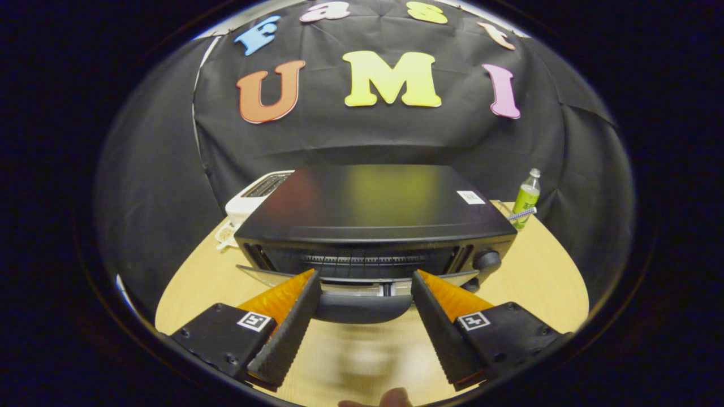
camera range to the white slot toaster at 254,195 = 13 inches.
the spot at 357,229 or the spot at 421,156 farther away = The spot at 421,156.
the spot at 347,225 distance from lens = 7 inches.
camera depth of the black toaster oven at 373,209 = 8 inches.
